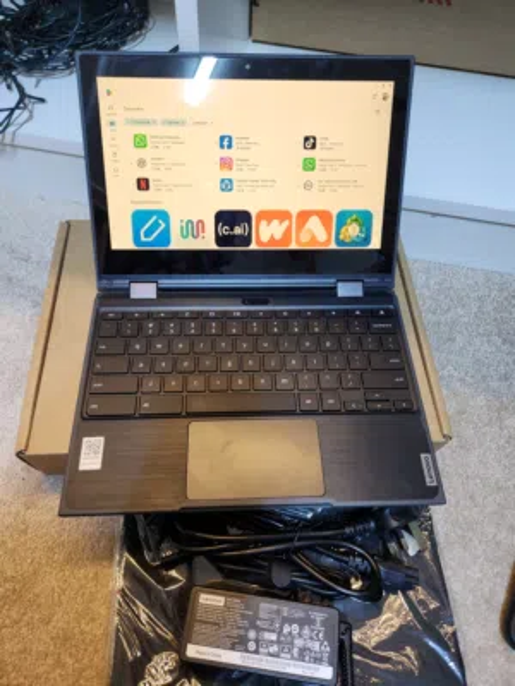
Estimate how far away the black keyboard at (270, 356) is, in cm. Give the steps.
Endpoints: (89, 362), (406, 362)
True span ≈ 28.3 cm
Apparent span = 406 - 89 = 317 px
Focal length ≈ 460 px
Distance from the camera = focal length * true span / apparent span = 460 * 28.3 / 317 = 41.1 cm
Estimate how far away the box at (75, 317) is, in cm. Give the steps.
Endpoints: (21, 401), (438, 374)
True span ≈ 43.5 cm
Apparent span = sqrt((438 - 21)^2 + (401 - 374)^2) = 418 px
Distance from the camera = focal length * true span / apparent span = 460 * 43.5 / 418 = 47.9 cm
